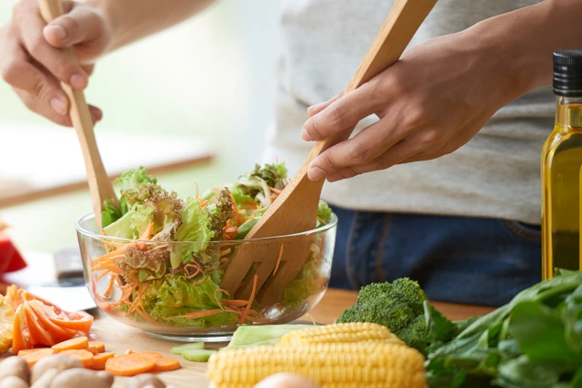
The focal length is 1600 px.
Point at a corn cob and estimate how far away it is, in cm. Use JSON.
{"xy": [330, 371], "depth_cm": 109.7}
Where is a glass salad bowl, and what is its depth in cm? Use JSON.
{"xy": [200, 282], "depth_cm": 127.9}
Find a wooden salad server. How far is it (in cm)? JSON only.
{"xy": [306, 190], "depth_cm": 130.5}
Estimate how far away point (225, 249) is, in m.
1.288
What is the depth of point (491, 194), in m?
1.542
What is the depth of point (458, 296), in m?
1.562
